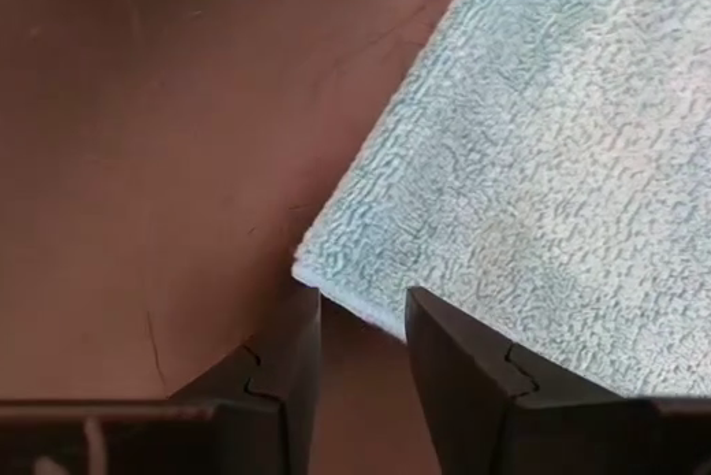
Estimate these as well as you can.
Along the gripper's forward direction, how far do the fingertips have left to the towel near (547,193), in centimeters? 5 centimeters
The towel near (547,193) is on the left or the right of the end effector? right
